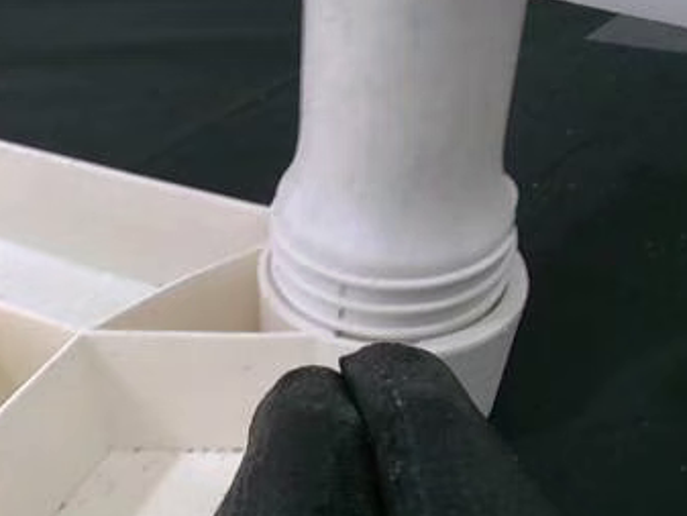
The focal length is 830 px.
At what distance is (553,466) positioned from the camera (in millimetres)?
211

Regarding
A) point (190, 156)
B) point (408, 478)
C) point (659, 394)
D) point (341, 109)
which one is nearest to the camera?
point (408, 478)

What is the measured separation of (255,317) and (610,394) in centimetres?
10.1

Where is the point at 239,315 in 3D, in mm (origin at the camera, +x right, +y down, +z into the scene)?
(-28, 15, 214)

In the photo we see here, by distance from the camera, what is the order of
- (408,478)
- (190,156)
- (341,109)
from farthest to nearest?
(190,156), (341,109), (408,478)

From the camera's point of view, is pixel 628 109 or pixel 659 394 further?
pixel 628 109

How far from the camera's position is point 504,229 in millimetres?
187

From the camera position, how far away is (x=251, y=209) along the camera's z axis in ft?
0.74

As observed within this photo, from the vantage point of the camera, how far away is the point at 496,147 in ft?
0.58

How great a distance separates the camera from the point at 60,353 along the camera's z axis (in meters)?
0.18

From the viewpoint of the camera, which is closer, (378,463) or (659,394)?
(378,463)

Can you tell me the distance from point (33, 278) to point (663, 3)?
0.37m

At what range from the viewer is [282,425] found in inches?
3.03

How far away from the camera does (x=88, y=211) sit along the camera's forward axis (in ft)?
0.82

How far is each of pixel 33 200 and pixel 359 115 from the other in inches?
5.48

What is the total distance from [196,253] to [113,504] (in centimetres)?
7.9

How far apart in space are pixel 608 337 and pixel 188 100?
224 millimetres

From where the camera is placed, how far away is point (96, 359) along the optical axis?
0.18 metres

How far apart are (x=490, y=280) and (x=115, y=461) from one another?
100 mm

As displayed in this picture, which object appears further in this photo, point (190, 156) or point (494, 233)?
point (190, 156)

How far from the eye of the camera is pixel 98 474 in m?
0.20

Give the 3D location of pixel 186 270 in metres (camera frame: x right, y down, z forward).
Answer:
(-0.047, 0.004, 0.244)

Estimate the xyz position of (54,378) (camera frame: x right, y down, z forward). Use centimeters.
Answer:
(-6.3, 2.6, 17.5)
